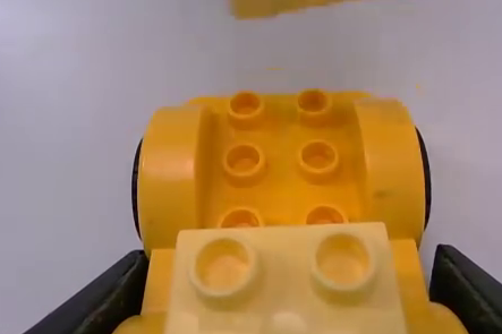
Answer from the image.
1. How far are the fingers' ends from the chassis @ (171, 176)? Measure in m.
0.035 meters in a straight line.
